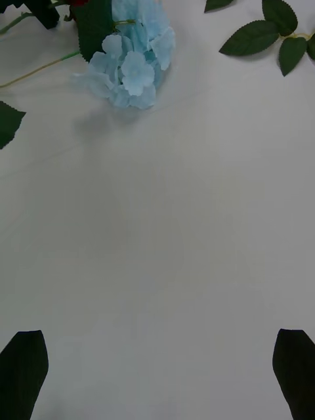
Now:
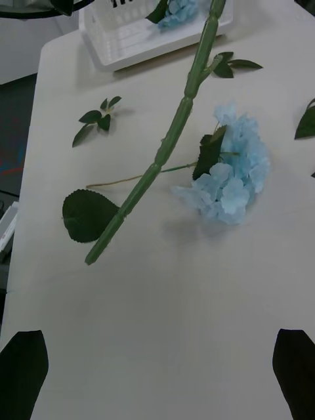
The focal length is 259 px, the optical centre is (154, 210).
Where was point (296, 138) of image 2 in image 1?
[206, 10]
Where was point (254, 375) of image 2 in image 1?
[163, 246]
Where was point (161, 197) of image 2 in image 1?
[65, 94]
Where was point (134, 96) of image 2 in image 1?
out of view
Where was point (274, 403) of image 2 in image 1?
[180, 265]
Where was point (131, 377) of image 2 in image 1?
[51, 271]
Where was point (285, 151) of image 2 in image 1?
[194, 28]
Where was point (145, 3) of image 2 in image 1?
out of view
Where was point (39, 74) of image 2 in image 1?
out of view
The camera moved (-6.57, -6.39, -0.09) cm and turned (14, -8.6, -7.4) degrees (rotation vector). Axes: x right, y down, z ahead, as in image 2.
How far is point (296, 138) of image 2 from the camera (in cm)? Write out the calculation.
Same point in image 1: (206, 10)
Lens distortion: too large to triangulate
Depth ≈ 42.8 cm
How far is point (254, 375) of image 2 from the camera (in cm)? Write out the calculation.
Same point in image 1: (163, 246)
Lens distortion: small
Corrected for the turn = (163, 246) rotated by (-14, 8.6, 7.4) degrees = (195, 319)
Disparity in x = 195 − 254 = -59 px
Pixels from centre = 195 − 154 = 41 px
Depth = (focal length × move right − pixels from centre × move ahead) / disparity = (259 × (-6.57) − 41 × (-0.09)) / (-59) = (-1701.63 − (-3.69)) / (-59) = -1697.94 / (-59) = 28.8 cm
